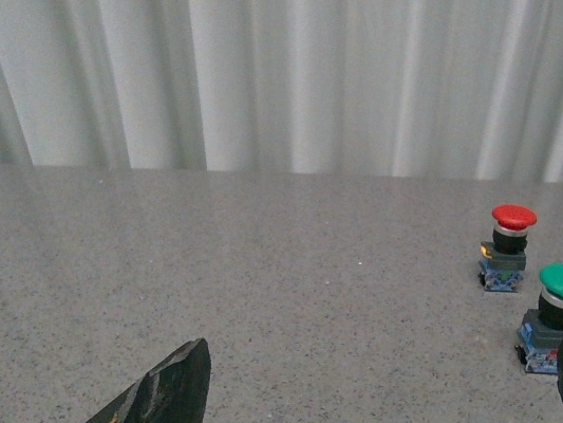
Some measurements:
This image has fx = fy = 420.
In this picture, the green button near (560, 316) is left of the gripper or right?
Right for the green button near (560, 316).

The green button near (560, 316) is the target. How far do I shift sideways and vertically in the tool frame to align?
Shift 14 cm to the right and 10 cm down.

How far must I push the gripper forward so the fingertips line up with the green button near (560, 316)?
14 cm or so.

